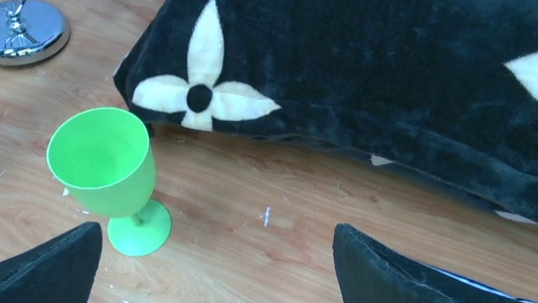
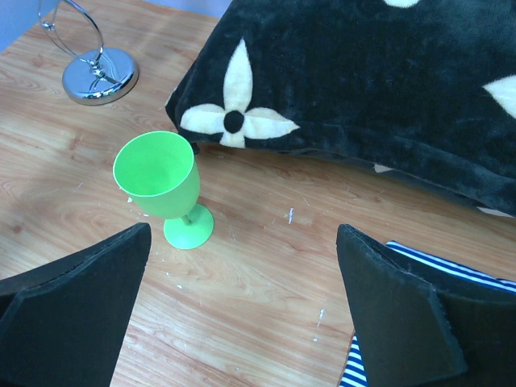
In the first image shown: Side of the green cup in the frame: left.
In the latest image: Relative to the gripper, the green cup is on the left.
